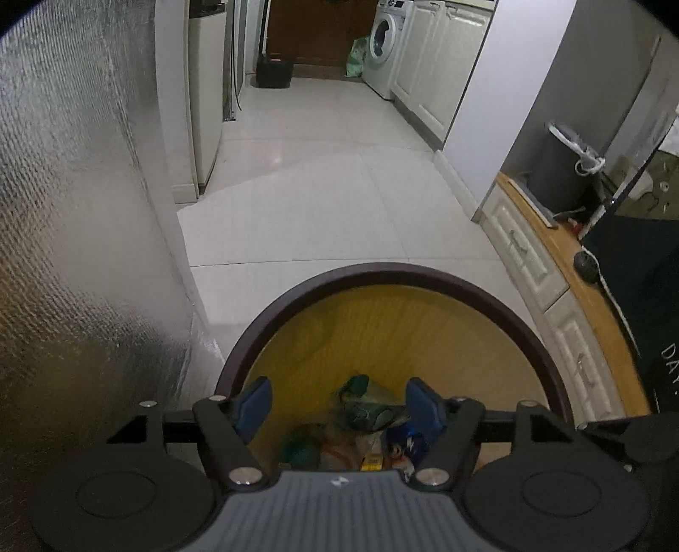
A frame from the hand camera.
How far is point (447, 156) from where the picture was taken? 51.7 inches
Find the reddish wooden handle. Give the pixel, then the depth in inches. I'd need a view that shows the reddish wooden handle, and this one doesn't.
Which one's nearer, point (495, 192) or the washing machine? Point (495, 192)
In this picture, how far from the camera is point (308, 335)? 9.8 inches
